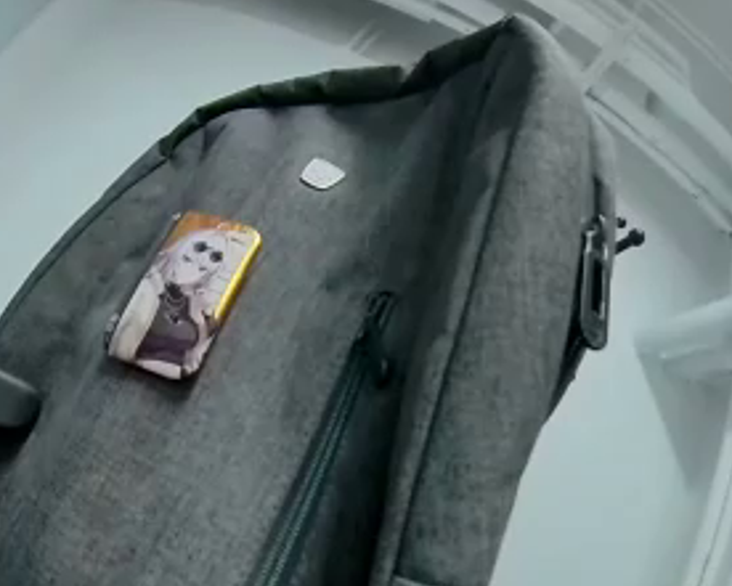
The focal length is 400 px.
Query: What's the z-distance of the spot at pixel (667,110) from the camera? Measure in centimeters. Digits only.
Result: 144.2
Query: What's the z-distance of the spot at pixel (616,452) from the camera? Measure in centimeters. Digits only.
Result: 129.2
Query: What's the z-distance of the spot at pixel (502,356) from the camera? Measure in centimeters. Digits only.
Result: 8.8
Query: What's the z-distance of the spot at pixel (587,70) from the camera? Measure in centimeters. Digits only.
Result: 136.8
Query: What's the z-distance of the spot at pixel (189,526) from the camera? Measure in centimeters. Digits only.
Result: 11.4
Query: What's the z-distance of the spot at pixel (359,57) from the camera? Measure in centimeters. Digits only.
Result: 168.3
